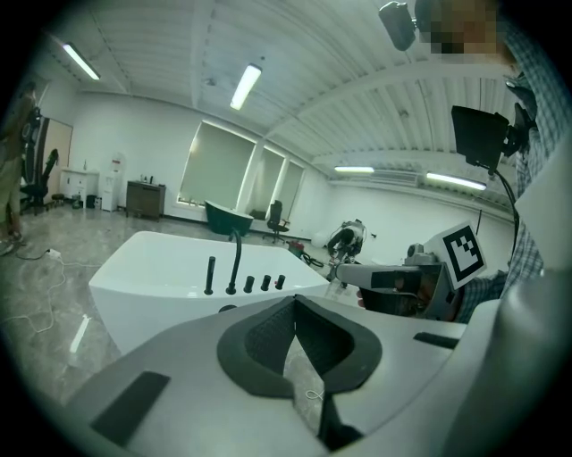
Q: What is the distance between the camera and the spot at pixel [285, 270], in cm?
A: Roughly 153.1 cm.
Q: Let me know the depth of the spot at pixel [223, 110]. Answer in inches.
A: Roughly 100.5 in.
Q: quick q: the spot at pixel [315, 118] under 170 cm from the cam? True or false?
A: False.
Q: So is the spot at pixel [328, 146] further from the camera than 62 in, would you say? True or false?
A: True.
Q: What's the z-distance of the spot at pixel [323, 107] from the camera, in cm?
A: Roughly 192.5 cm.
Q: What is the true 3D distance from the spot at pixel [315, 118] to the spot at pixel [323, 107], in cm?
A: Roughly 39.0 cm.
